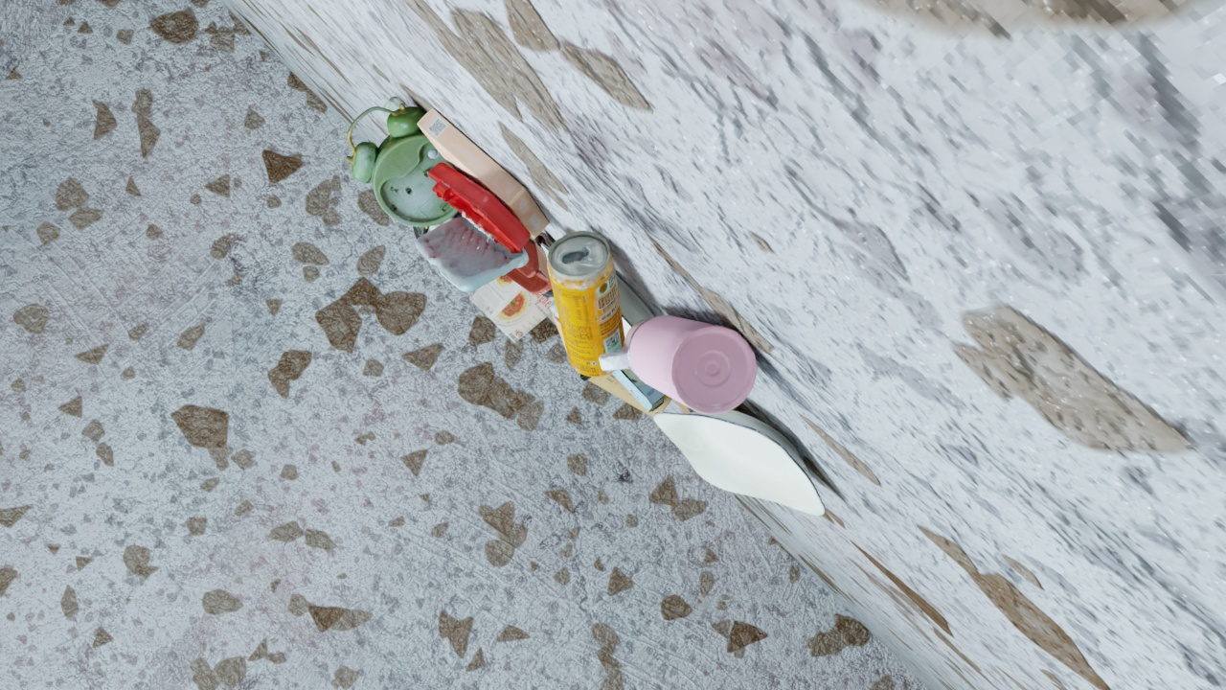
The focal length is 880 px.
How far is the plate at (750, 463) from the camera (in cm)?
90.6
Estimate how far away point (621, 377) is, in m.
1.106
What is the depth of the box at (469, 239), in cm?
95.2
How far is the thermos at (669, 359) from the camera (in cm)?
72.4
